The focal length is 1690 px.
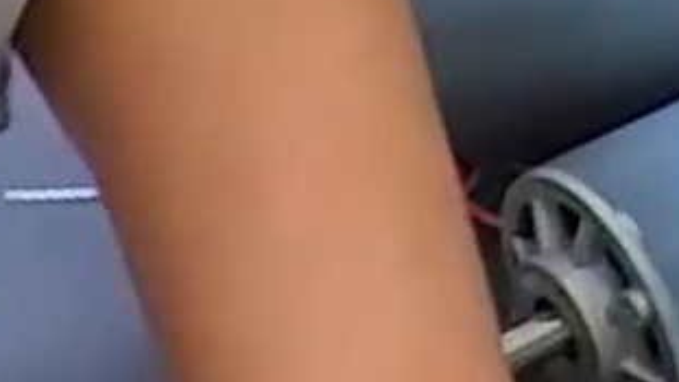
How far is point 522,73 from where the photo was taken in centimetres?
46.6

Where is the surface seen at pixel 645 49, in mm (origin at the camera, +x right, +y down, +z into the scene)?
(84, -39, 458)

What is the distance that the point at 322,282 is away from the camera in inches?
10.71

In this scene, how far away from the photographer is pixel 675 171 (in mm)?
390

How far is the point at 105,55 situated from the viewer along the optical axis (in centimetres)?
29.2

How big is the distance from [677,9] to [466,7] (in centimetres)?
5.7

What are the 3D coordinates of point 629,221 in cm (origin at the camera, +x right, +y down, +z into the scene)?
(6.5, 0.7, 37.7)

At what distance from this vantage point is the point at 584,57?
46.0 centimetres

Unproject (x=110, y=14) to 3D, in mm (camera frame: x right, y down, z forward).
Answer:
(-39, -30, 292)

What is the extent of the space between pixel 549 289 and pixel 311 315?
145 mm

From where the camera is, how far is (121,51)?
0.291m

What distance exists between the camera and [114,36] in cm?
29.2

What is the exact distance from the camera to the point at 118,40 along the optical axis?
0.956 ft

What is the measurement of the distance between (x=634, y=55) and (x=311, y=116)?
0.191 m

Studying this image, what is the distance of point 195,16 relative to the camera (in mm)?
291
